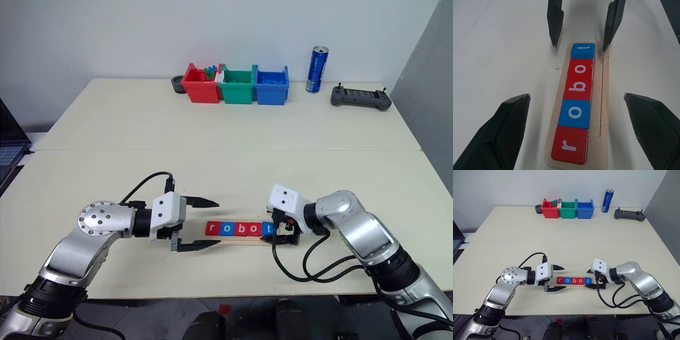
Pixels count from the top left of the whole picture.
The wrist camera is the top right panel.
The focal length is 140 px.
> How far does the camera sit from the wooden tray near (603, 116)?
About 14.2 centimeters.
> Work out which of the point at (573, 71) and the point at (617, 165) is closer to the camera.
The point at (617, 165).
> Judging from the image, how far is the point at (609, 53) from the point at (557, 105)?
About 10.3 centimeters.
